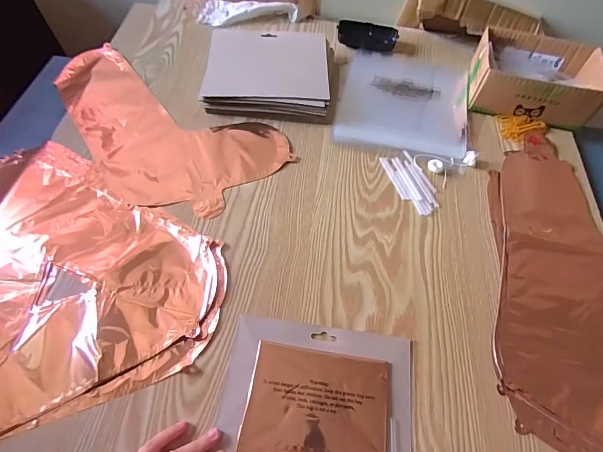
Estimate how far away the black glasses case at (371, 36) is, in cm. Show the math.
Opposite edges: (336, 27), (398, 39)
Real size ≈ 11.6 cm
Apparent size = √((398 - 336)² + (39 - 27)²) = 63 px
Focal length ≈ 340 px
Depth = focal length × real size / apparent size = 340 × 11.6 / 63 = 62.6 cm
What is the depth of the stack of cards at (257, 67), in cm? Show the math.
Opposite edges: (202, 82), (330, 86)
Real size ≈ 20.9 cm
Apparent size = √((330 - 202)² + (86 - 82)²) = 128 px
Depth = focal length × real size / apparent size = 340 × 20.9 / 128 = 55.5 cm
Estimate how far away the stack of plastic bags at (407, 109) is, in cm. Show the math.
Opposite edges: (339, 95), (467, 115)
Real size ≈ 21.7 cm
Apparent size = √((467 - 339)² + (115 - 95)²) = 130 px
Depth = focal length × real size / apparent size = 340 × 21.7 / 130 = 56.8 cm
